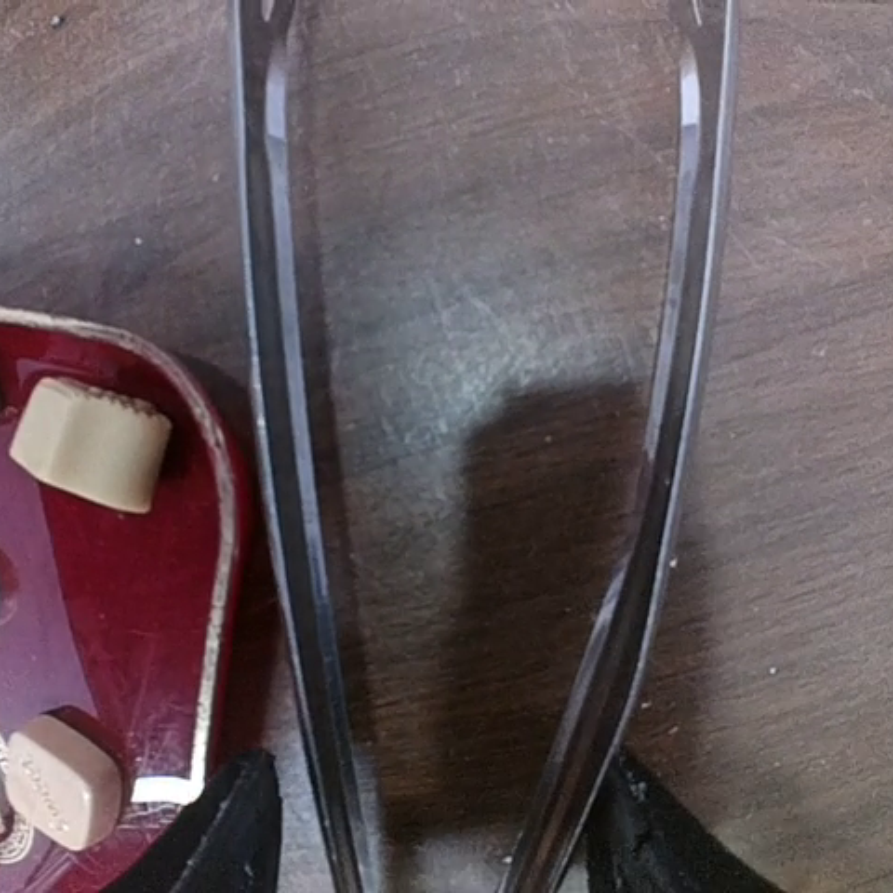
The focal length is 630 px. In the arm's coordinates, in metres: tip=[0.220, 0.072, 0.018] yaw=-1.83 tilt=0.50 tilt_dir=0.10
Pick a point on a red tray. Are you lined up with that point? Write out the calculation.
Red tray: at (116, 605)
Going straight down, the gripper lands at: (440, 756)
Offset right in the image ≈ -0.062 m
Offset up in the image ≈ 0.025 m
Image right, in the arm's axes = (cos(yaw), sin(yaw)) = (cos(-1.83), sin(-1.83)) = (-0.256, -0.967)
Image up, in the arm's axes = (-sin(yaw), cos(yaw)) = (0.967, -0.256)
Move = offset right · image right + offset up · image up = -0.062 · (-0.256, -0.967) + 0.025 · (0.967, -0.256) = (0.040, 0.054) m
New position = tip + move = (0.220, 0.072) + (0.040, 0.054) = (0.260, 0.126) m
Length of the move = √(0.040² + 0.054²) = 0.067 m
Lined up (within 0.02 m)? 0.067 ≥ 0.02, so no
